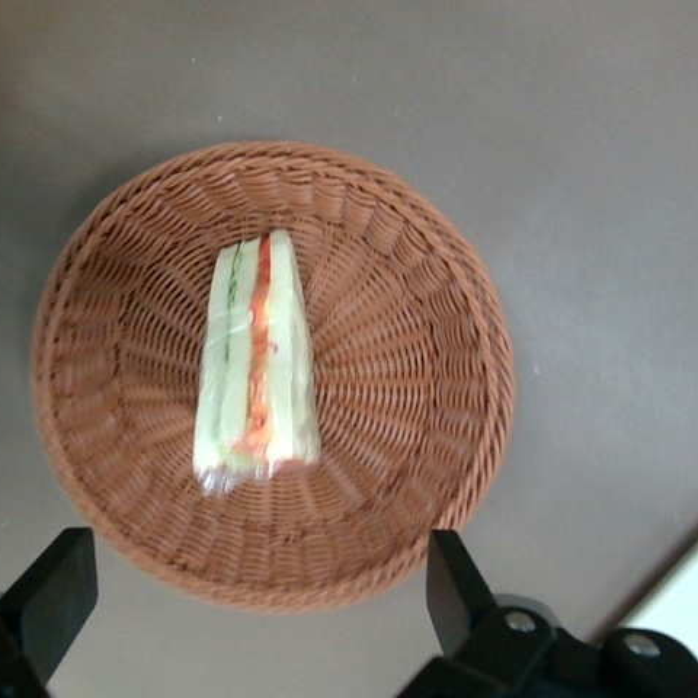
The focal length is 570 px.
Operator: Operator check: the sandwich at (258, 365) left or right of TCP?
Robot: left
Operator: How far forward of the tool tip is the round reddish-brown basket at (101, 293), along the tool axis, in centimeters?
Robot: 20.8 centimeters
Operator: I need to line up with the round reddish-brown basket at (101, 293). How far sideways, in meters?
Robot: left: 0.118 meters
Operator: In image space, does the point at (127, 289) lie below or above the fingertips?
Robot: above
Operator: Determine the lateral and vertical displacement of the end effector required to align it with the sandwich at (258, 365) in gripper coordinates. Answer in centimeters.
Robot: left: 1.3 centimeters; up: 2.6 centimeters
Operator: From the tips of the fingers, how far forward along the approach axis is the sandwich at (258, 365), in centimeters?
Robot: 13.2 centimeters
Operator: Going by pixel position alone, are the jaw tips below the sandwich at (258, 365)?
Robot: yes
